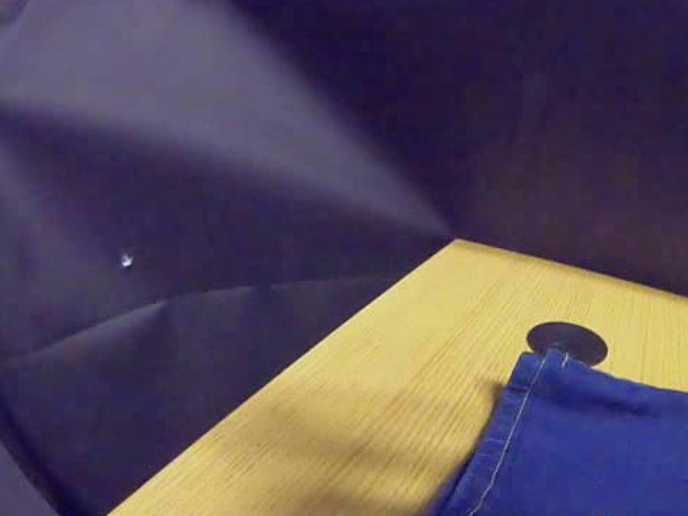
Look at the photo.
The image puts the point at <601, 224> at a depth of thirty-three centimetres.
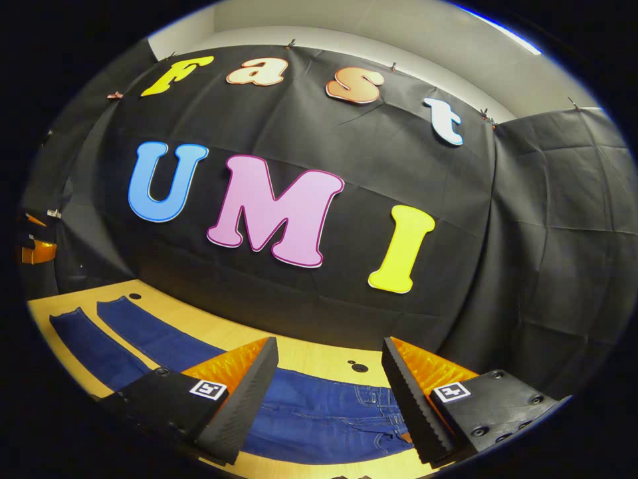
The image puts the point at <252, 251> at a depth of sixty centimetres.
